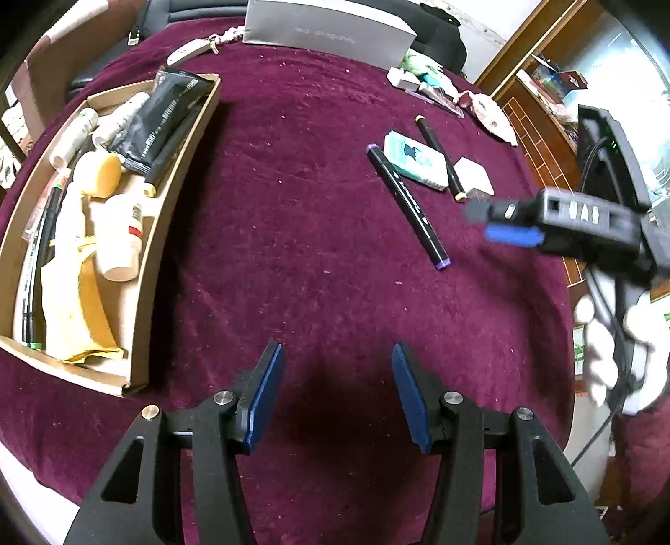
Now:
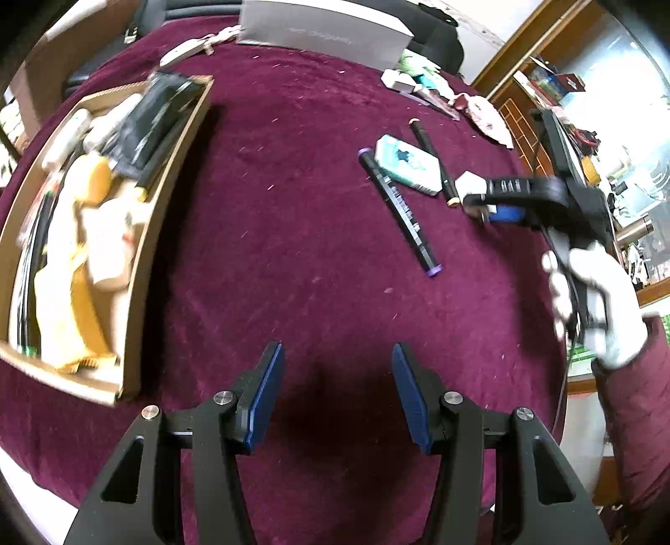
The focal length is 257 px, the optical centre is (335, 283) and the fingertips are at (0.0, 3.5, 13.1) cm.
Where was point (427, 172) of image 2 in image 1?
[434, 167]
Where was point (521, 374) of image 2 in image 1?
[529, 370]
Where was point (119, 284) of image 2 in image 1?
[128, 276]
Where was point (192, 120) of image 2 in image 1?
[202, 116]
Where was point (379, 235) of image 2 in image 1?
[388, 229]
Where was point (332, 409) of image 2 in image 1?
[339, 406]
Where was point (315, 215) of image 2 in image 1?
[324, 209]
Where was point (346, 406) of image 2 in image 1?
[353, 403]
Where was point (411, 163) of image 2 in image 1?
[418, 159]
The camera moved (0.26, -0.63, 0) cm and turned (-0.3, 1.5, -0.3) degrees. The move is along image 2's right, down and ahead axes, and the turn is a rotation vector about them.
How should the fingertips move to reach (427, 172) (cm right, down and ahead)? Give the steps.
Same point in image 1: (434, 167)
Lens distortion: too large to triangulate
Depth by eye ~ 25.4 cm
Right of the camera ~ 10.2 cm
Down from the camera ~ -12.3 cm
Offset = (right, down, depth) - fingertips = (10.2, -12.3, 25.4) - (0.0, 3.5, 13.1) = (10.2, -15.8, 12.3) cm
Is that point where the fingertips would close? no
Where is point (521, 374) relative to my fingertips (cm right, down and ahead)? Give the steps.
Same point in image 1: (529, 370)
Lens distortion: too large to triangulate
Depth by eye ~ 23.6 cm
Right of the camera ~ 22.3 cm
Down from the camera ~ 11.0 cm
Offset = (right, down, depth) - fingertips = (22.3, 11.0, 23.6) - (0.0, 3.5, 13.1) = (22.3, 7.5, 10.5) cm
Is that point where the fingertips would close? no
